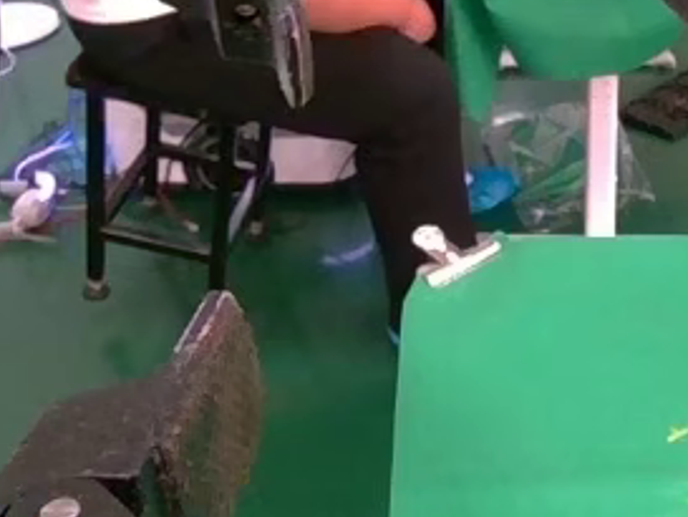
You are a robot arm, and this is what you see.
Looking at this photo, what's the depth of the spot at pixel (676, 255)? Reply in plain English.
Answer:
Roughly 86 centimetres.
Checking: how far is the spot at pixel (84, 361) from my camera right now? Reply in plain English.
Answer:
Somewhere near 197 centimetres.
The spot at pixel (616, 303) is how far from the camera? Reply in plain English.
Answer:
About 81 centimetres from the camera.
